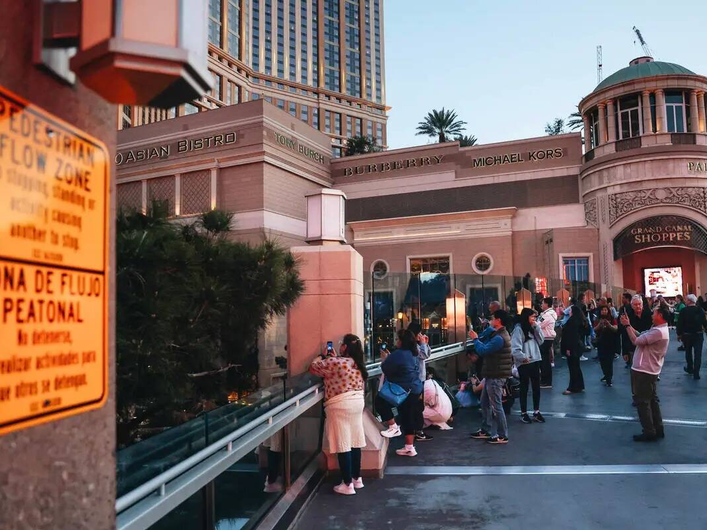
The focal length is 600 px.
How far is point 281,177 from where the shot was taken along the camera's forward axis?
1368 inches

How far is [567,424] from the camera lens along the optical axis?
360 inches

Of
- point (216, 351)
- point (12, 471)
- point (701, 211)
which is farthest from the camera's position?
point (701, 211)

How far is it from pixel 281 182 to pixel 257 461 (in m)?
30.3

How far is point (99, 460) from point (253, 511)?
3.57 metres

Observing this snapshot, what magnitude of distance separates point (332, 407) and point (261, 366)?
566 cm

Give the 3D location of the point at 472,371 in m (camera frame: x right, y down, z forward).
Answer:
(2.50, 2.26, 12.72)

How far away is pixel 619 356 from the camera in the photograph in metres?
18.7

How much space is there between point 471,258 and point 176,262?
27794mm

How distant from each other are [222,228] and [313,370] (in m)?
4.96

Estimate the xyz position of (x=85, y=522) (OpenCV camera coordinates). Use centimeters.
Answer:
(-75, 72, 167)

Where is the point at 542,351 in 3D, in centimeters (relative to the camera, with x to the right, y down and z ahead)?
(413, 189, 1322)

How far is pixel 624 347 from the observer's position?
1534 cm

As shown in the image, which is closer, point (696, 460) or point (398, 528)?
point (398, 528)

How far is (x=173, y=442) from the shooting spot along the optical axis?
3.43m

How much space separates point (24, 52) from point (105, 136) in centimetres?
35

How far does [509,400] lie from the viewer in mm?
9808

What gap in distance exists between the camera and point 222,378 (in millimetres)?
10270

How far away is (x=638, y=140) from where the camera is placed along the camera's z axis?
30549mm

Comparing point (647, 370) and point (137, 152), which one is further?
point (137, 152)

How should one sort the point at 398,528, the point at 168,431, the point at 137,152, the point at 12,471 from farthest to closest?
the point at 137,152 > the point at 398,528 > the point at 168,431 > the point at 12,471

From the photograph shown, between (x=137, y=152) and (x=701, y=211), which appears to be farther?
(x=137, y=152)

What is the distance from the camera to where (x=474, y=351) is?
400 inches
